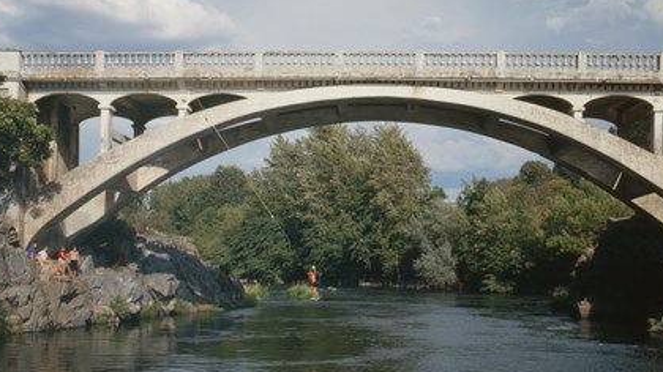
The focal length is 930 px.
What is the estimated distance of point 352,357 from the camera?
27.4 meters

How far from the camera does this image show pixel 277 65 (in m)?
34.0

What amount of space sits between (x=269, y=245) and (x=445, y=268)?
15.6m

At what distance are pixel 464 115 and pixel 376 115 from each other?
3.55 metres

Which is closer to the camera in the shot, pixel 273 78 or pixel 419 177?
pixel 273 78

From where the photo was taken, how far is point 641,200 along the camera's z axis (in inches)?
1407

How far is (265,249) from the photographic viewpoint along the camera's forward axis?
76.5m

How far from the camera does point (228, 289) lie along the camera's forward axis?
158 ft

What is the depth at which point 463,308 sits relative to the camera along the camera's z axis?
159 feet

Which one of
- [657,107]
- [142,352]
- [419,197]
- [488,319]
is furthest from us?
[419,197]

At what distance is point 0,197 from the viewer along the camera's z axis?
3454cm

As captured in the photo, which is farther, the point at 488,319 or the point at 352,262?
the point at 352,262

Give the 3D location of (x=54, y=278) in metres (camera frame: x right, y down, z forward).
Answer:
(-9.65, 3.21, 33.01)

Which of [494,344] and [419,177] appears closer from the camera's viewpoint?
[494,344]

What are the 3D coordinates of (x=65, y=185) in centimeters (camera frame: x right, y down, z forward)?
(-974, -4, 3452)

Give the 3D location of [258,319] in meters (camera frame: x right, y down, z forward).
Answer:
(-3.15, 5.75, 40.41)

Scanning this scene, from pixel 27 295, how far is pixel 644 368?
63.7 feet

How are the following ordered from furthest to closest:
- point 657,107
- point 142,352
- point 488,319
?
point 488,319
point 657,107
point 142,352

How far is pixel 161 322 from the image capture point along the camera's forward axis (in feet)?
122

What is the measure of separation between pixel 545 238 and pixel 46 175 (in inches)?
1433

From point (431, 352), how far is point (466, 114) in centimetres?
1133

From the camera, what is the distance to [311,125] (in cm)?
3781

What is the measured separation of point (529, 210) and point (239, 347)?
4313 centimetres
